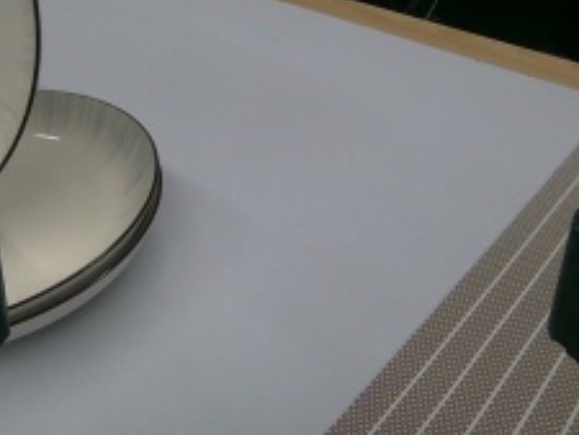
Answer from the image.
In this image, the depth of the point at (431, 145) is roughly 36 centimeters.
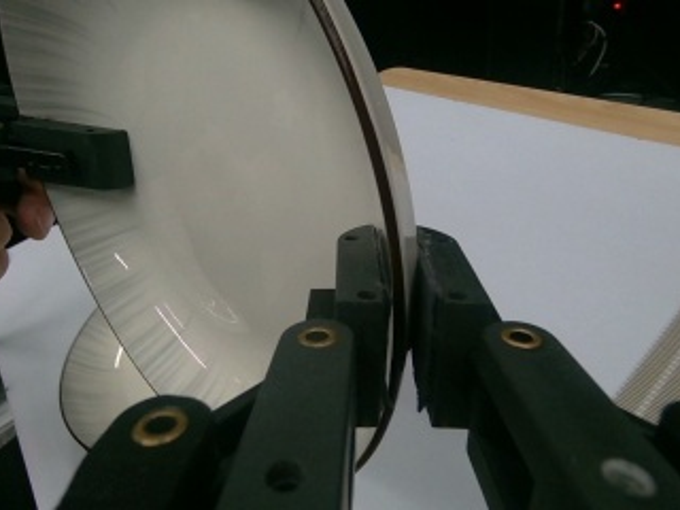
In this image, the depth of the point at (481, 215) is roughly 35 centimeters.
